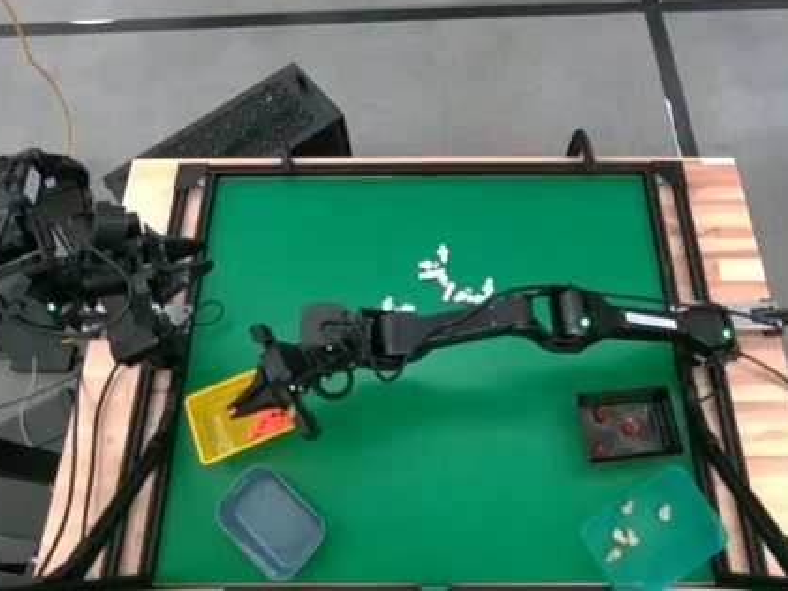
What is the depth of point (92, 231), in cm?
65.2
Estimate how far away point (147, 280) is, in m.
0.674
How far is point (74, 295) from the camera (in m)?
0.682
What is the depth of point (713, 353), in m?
0.906
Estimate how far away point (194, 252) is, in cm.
76.5
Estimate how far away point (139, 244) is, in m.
0.746
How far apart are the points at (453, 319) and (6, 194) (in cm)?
56.3
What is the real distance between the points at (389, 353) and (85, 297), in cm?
37.4
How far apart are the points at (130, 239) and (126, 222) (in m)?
0.026
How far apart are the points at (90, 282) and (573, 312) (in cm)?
59.5
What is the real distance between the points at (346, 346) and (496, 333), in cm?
19.9
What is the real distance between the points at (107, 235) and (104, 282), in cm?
6.2
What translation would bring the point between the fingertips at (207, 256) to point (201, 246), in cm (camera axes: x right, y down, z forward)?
-1.2, -1.2, 1.4
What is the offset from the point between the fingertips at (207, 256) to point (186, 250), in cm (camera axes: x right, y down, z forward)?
-3.0, -0.7, 1.1
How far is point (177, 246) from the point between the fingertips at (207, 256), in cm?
4.2
